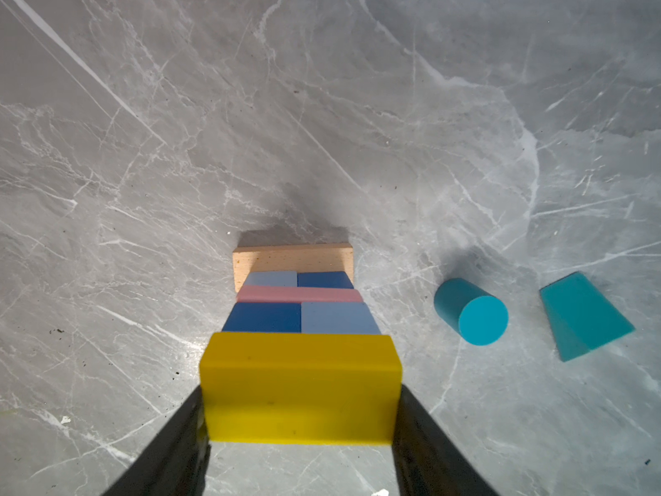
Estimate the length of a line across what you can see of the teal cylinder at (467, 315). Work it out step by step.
Real span ≈ 2.8 cm
Edge pixels: (457, 332), (483, 290)
Apparent span = sqrt((483 - 457)^2 + (332 - 290)^2) = 49 px
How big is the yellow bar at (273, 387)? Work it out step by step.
Real span ≈ 6.0 cm
Edge pixels: (201, 386), (400, 390)
Apparent span = sqrt((400 - 201)^2 + (390 - 386)^2) = 199 px
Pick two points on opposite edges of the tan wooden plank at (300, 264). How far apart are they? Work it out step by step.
Real span ≈ 7.4 cm
Edge pixels: (233, 269), (353, 261)
Apparent span = sqrt((353 - 233)^2 + (269 - 261)^2) = 120 px
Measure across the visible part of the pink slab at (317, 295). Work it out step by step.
Real span ≈ 5.9 cm
Edge pixels: (238, 293), (361, 297)
Apparent span = sqrt((361 - 238)^2 + (297 - 293)^2) = 123 px
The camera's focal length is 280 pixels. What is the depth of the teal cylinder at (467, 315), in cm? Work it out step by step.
Depth = focal length * real span / apparent span = 280 * 2.8 / 49 = 16.0 cm
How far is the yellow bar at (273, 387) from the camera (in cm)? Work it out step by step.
Depth = focal length * real span / apparent span = 280 * 6.0 / 199 = 8.4 cm
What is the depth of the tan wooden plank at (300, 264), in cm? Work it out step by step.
Depth = focal length * real span / apparent span = 280 * 7.4 / 120 = 17.3 cm
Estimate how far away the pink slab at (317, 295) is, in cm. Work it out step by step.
Depth = focal length * real span / apparent span = 280 * 5.9 / 123 = 13.4 cm
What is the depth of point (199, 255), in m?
0.19
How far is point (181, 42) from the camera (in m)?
0.17
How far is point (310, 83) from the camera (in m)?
0.17
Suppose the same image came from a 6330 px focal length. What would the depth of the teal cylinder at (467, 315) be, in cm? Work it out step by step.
Depth = focal length * real span / apparent span = 6330 * 2.8 / 49 = 361.7 cm
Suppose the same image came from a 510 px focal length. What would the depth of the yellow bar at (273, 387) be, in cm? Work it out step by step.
Depth = focal length * real span / apparent span = 510 * 6.0 / 199 = 15.4 cm
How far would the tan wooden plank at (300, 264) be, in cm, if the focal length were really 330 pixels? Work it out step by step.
Depth = focal length * real span / apparent span = 330 * 7.4 / 120 = 20.4 cm
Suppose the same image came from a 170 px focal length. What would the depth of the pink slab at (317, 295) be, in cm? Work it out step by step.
Depth = focal length * real span / apparent span = 170 * 5.9 / 123 = 8.2 cm
